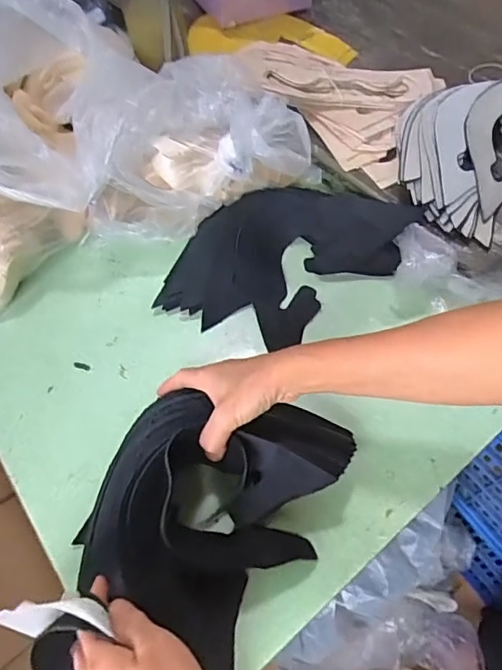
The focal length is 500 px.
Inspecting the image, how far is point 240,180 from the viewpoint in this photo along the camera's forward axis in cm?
57.4

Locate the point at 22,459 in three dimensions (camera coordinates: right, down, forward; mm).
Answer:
(-225, 122, 512)

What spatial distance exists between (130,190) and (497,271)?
1.364 ft

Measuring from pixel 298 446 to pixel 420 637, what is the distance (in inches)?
23.80

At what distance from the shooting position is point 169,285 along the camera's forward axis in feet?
1.900

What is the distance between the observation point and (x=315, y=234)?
59.3cm

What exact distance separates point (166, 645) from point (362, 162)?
1.715 feet

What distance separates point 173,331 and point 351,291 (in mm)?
207

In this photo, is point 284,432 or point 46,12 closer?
point 284,432

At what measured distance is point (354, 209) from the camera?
0.578 metres

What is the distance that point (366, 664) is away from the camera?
2.850 ft

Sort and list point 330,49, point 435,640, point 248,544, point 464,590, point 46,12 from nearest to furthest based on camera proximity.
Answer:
point 248,544 < point 46,12 < point 330,49 < point 435,640 < point 464,590

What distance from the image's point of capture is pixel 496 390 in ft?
1.179

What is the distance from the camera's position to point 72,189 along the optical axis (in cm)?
55.2

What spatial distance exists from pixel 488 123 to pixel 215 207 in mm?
350

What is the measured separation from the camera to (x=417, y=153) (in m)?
0.546

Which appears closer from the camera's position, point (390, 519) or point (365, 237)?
point (390, 519)

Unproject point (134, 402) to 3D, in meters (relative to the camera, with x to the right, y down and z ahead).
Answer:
(-0.121, 0.070, 0.532)

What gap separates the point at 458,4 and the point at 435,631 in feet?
3.411

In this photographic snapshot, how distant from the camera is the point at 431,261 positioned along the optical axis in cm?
52.9

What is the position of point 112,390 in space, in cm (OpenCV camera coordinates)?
(-14.6, 5.7, 54.1)

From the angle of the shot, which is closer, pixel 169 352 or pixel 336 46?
pixel 169 352

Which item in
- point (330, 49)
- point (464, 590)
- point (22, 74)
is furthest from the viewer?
point (464, 590)
